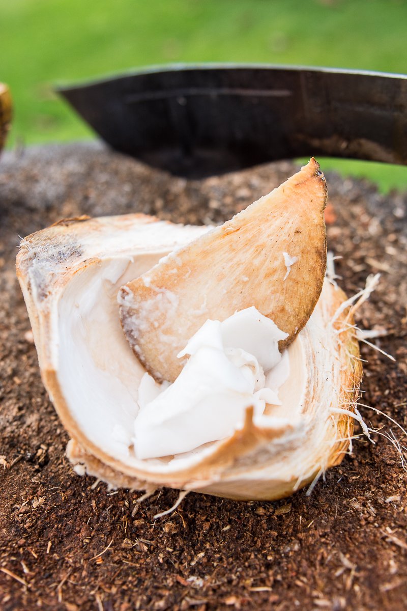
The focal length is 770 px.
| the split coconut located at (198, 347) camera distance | 0.306 m |
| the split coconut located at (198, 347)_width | 0.149 m |
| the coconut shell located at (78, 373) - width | 0.150 m |
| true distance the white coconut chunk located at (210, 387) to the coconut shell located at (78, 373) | 0.053 m |
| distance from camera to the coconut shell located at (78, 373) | 0.304 m |
